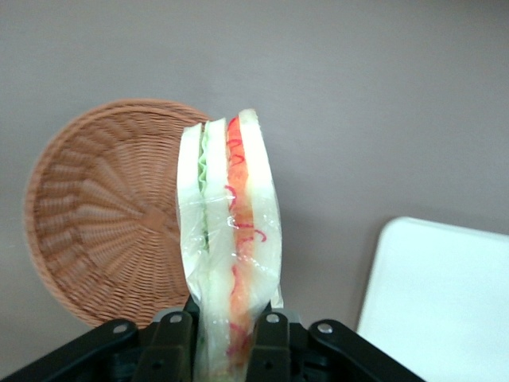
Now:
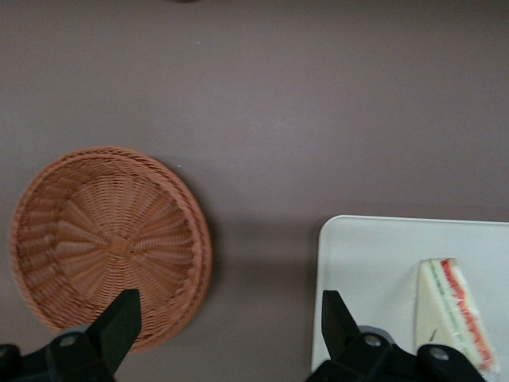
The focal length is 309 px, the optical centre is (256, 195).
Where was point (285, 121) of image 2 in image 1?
[364, 106]
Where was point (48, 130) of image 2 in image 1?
[84, 71]
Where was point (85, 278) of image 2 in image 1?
[107, 250]
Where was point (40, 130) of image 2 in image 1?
[73, 69]
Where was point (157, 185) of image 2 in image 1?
hidden
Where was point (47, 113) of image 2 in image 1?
[85, 49]
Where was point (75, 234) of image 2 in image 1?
[102, 198]
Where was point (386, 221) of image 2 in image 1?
[451, 230]
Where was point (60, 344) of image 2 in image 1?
on the gripper
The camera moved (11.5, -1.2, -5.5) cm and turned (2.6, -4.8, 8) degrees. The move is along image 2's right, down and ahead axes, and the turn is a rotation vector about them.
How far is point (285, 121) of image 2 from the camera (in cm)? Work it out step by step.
In image 1: (364, 106)
Lens distortion: small
Corrected for the turn = (364, 106) rotated by (-2.6, 4.8, -8) degrees = (379, 102)
Parallax in x = 379 - 285 = 94 px
Pixels from centre = 379 - 256 = 123 px
Depth = (focal length × move right - pixels from centre × move ahead) / parallax = (309 × 11.5 - 123 × (-5.5)) / 94 = (3553.5 - (-676.5)) / 94 = 4230 / 94 = 45.0 cm
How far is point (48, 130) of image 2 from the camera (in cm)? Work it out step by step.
In image 1: (84, 71)
Lens distortion: small
Corrected for the turn = (84, 71) rotated by (-2.6, 4.8, -8) degrees = (105, 114)
Parallax in x = 105 - 48 = 57 px
Pixels from centre = 105 - 256 = -151 px
Depth = (focal length × move right - pixels from centre × move ahead) / parallax = (309 × 11.5 - (-151) × (-5.5)) / 57 = (3553.5 - 830.5) / 57 = 2723 / 57 = 47.8 cm
